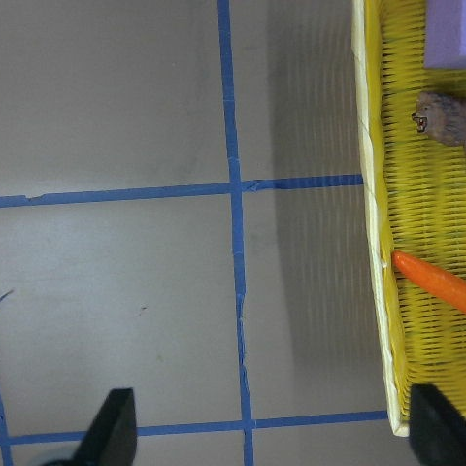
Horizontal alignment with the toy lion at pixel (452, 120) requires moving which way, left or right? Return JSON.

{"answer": "right"}

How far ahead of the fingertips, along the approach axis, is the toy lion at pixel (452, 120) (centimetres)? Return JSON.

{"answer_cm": 21.9}

